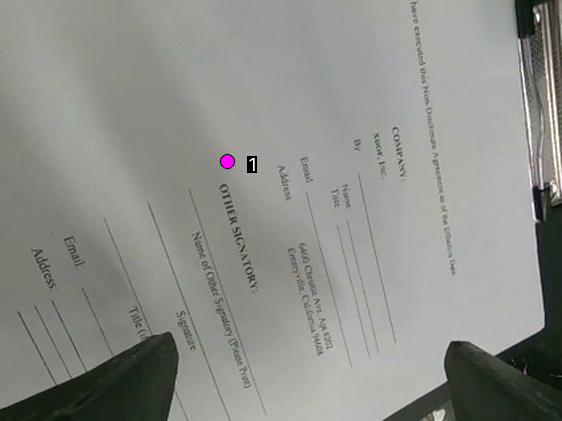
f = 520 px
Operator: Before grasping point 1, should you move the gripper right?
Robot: No.
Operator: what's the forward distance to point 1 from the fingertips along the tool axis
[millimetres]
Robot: 54 millimeters.
